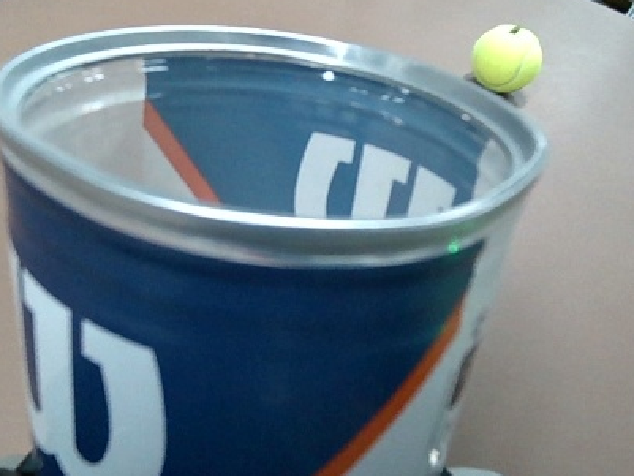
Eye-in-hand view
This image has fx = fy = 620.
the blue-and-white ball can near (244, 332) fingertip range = 0.094 metres.
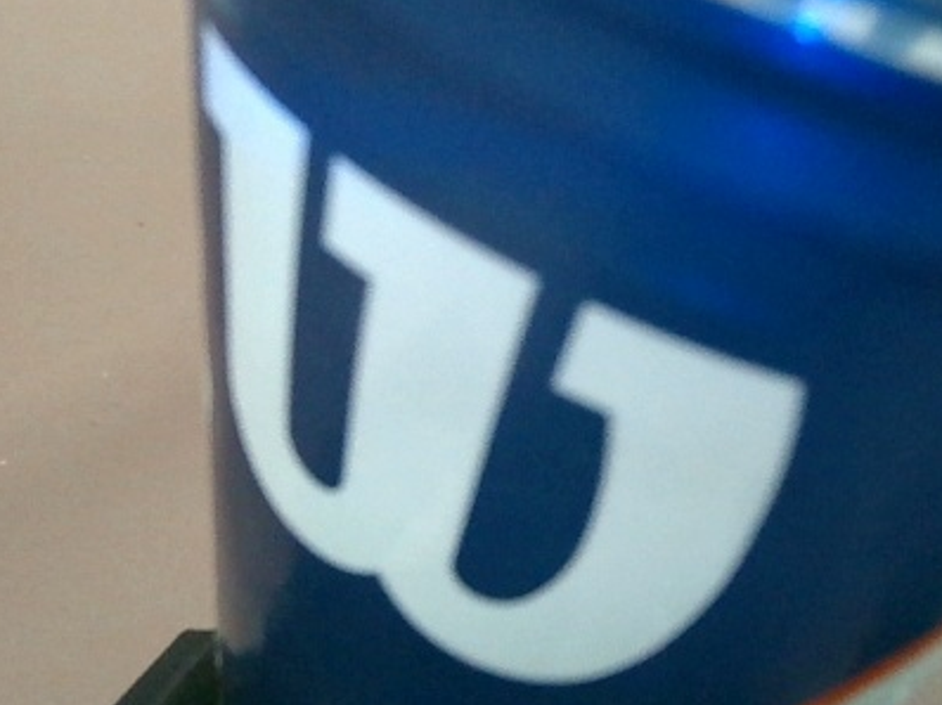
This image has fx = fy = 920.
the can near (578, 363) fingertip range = 0.099 metres.
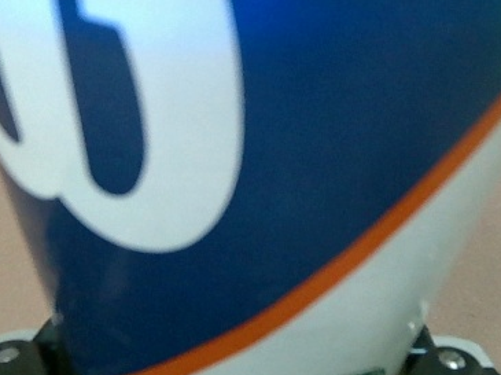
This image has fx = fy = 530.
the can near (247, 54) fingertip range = 0.128 metres.
